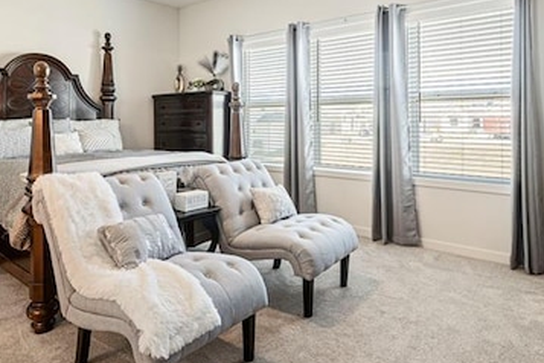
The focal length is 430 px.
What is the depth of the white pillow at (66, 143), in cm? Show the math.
Edge pixels: (53, 143), (81, 143)
Actual size ≈ 27.9 cm
Size in pixels = 81 - 53 = 28 px
Distance = focal length × actual size / size in pixels = 430 × 27.9 / 28 = 428.5 cm
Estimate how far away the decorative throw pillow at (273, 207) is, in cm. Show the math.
Edge pixels: (259, 186), (272, 223)
Actual size ≈ 27.6 cm
Size in pixels = √((272 - 259)² + (223 - 186)²) = 39 px
Distance = focal length × actual size / size in pixels = 430 × 27.6 / 39 = 304.3 cm
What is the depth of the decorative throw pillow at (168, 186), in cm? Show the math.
Edge pixels: (154, 170), (173, 201)
Actual size ≈ 26.2 cm
Size in pixels = √((173 - 154)² + (201 - 170)²) = 36 px
Distance = focal length × actual size / size in pixels = 430 × 26.2 / 36 = 312.9 cm
